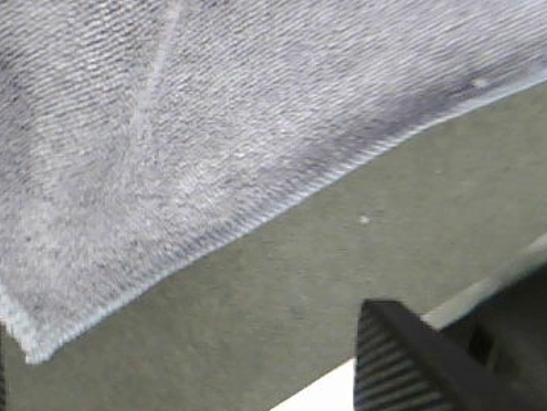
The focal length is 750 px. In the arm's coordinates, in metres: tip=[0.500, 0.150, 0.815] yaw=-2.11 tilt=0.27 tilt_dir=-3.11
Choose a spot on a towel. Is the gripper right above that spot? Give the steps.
Towel: at (106, 43)
Spot straight below the gripper: (124, 125)
Error right in the picture ≈ -0.004 m
Error up in the picture ≈ 0.022 m
Picture right, in the arm's axes = (cos(yaw), sin(yaw)) = (cos(-2.11), sin(-2.11)) = (-0.513, -0.858)
Picture up, in the arm's axes = (-sin(yaw), cos(yaw)) = (0.858, -0.513)
Move = error right * picture right + error up * picture up = -0.004 * (-0.513, -0.858) + 0.022 * (0.858, -0.513) = (0.021, -0.008) m
Target = tip + move = (0.500, 0.150) + (0.021, -0.008) = (0.521, 0.142) m
Distance to move = sqrt(0.021^2 + (-0.008)^2) = 0.022 m
Lined up (within 0.02 m)? 0.022 >= 0.02, so no
